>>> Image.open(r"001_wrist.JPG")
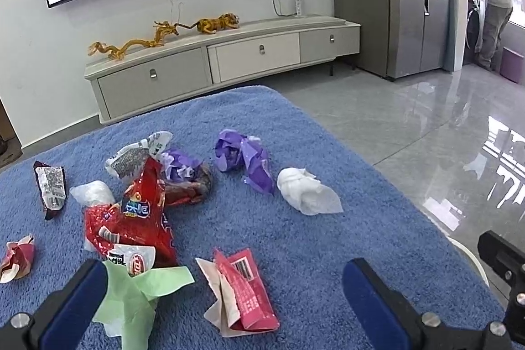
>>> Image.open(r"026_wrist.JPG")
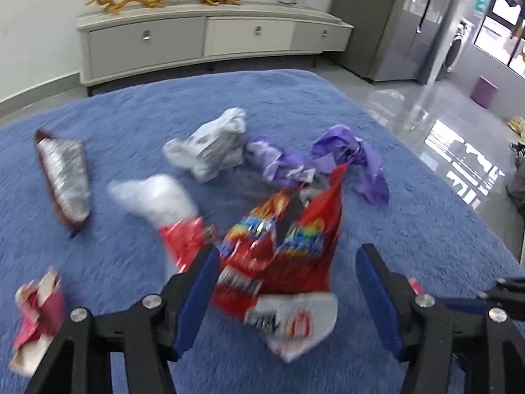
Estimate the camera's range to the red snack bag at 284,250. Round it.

14 cm.

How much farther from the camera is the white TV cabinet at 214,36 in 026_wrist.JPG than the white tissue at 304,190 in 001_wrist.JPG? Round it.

95 cm.

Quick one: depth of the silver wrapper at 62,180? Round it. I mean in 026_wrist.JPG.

15 cm.

